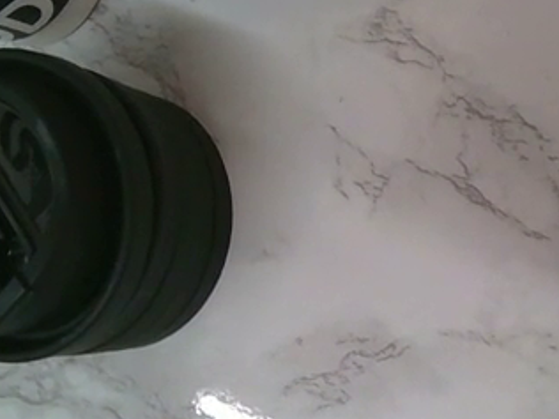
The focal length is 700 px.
How much distance lies between the point at x=459, y=255 and the point at x=128, y=158, point to point? (Unit: metres)
0.095 metres
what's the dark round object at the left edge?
a black travel cup with a lid
What is the distance between the point at x=303, y=253 and the point at x=209, y=6, measured point to point? (Unit: metres)
0.092 metres
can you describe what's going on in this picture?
a black lidded cup sits at the left edge on a white marble-look surface with grey veins. part of a white item with black and white lettering shows in the top left corner, and the rest of the surface is empty apart from a bright glare spot near the bottom.
Given 0.12 metres, is the lids at pixel x=46, y=198 nearer the camera than that? Write 1 for yes and 0 for no.
0
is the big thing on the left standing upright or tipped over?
it looks like it's standing upright.
The lids at pixel x=46, y=198 from the point at x=149, y=62, distance? (Unit: metres)
0.085 metres
